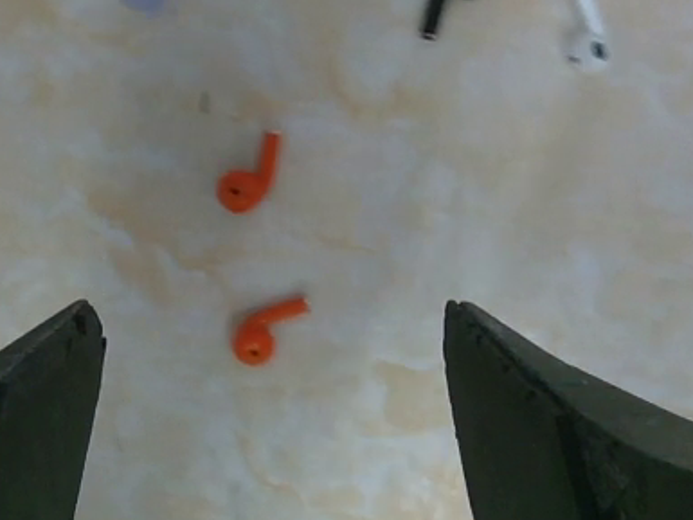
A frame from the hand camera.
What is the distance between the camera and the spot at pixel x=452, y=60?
Around 25.9 cm
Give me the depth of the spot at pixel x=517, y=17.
Around 26.0 cm
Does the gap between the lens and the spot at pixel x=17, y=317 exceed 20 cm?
Yes
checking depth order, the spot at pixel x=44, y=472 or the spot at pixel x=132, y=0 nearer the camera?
The spot at pixel x=44, y=472
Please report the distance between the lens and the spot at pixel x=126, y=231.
Around 25.0 cm
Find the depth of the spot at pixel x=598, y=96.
Around 26.7 cm
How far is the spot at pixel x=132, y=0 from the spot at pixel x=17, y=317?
Around 12.2 cm
